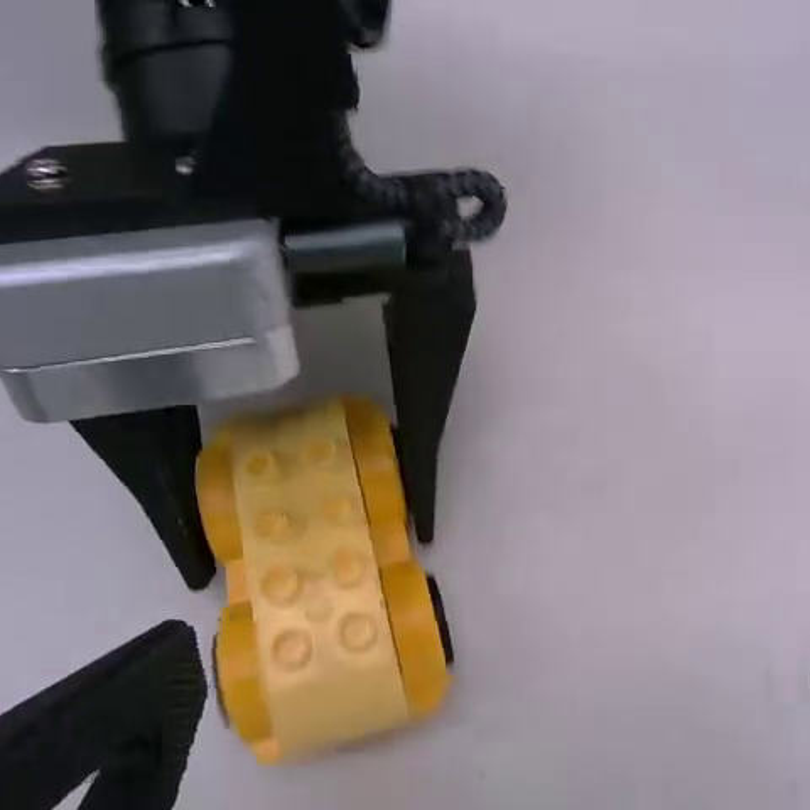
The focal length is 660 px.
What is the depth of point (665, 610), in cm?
20.8
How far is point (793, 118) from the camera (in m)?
0.305
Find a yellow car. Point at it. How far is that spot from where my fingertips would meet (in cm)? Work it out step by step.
Where the fingertips would meet: at (506, 655), depth ≈ 9.5 cm
Yellow car: at (309, 574), depth ≈ 16.4 cm
Ahead = object depth − fingertip depth = 16.4 − 9.5 = 6.9 cm
Right of the fingertips ≈ -4.8 cm
Down from the fingertips ≈ 0.5 cm
Total distance = √(ahead² + right² + down²) = √(6.9² + (-4.8)² + 0.5²) = 8.4 cm
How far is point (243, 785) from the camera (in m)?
0.179
